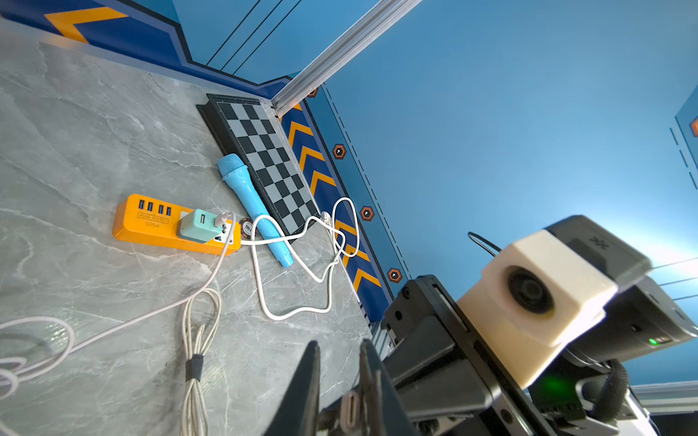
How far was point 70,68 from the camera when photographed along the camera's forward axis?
1.070 ft

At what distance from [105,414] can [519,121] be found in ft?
2.690

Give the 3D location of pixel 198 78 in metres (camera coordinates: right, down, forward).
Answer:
(-0.306, -0.272, 0.524)

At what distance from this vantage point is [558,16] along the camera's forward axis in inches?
19.95

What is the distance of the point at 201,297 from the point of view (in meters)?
0.361

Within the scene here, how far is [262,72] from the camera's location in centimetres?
63.5

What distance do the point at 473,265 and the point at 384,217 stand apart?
0.272 meters

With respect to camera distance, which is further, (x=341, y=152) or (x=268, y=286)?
(x=341, y=152)

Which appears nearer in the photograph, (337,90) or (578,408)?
(578,408)

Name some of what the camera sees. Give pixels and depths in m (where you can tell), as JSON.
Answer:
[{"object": "white cable", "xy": [195, 368]}, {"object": "mint charger", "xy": [198, 226], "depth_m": 0.317}]

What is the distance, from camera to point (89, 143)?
1.029ft

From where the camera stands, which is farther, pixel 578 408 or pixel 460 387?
pixel 578 408

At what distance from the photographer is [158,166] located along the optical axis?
377 mm

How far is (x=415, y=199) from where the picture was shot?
0.689 metres

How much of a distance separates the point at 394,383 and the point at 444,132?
24.53 inches

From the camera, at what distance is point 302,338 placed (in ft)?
1.626

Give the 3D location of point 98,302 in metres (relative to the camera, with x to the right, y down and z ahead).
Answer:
(-0.268, 0.091, 0.269)

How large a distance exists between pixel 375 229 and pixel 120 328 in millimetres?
599
